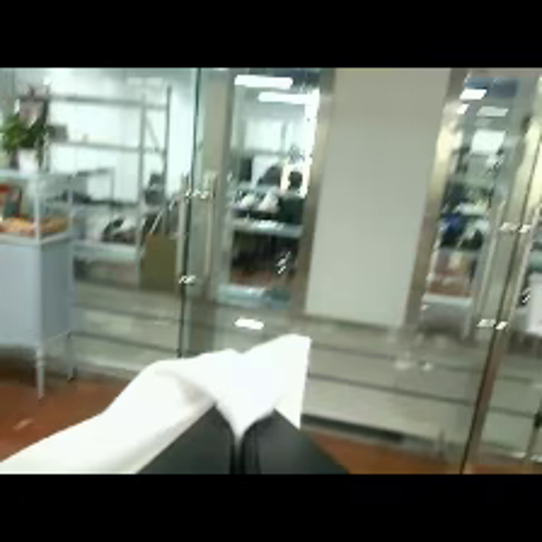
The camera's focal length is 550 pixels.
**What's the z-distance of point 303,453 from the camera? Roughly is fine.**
Approx. 14 centimeters

